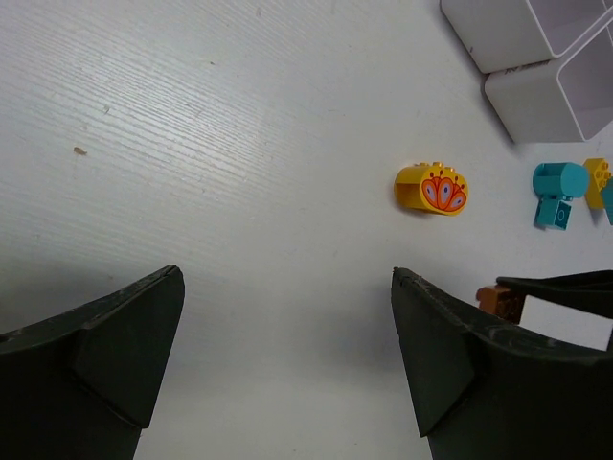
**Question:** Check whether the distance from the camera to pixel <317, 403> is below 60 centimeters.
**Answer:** yes

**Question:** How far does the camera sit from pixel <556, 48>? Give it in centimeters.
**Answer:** 32.4 centimeters

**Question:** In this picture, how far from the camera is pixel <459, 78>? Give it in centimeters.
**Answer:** 36.4 centimeters

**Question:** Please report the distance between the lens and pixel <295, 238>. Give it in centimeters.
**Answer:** 29.8 centimeters

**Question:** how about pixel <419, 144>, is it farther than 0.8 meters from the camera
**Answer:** no

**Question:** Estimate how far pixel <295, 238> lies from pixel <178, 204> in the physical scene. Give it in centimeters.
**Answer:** 9.3 centimeters

